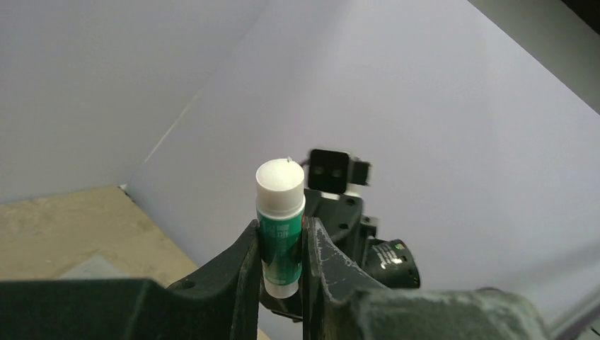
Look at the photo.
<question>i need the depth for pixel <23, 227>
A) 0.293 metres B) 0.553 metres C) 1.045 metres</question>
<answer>B</answer>
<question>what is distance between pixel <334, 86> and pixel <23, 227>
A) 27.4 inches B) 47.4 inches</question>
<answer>A</answer>
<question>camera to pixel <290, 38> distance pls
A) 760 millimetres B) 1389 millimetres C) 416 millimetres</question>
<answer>A</answer>
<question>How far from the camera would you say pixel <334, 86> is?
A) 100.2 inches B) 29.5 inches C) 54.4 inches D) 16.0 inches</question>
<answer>B</answer>
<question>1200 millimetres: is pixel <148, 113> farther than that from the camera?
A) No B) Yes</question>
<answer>A</answer>
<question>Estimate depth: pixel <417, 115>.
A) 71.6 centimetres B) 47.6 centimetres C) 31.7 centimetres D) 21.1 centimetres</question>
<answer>A</answer>
